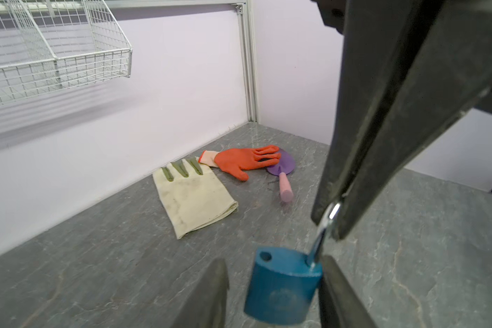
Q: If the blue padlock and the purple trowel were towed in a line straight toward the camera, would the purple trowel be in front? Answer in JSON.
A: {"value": "no"}
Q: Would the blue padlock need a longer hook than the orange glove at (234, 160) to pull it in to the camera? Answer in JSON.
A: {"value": "no"}
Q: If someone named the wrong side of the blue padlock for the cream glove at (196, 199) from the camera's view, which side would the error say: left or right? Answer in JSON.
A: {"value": "right"}
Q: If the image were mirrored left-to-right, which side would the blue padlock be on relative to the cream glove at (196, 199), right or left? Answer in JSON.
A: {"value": "left"}
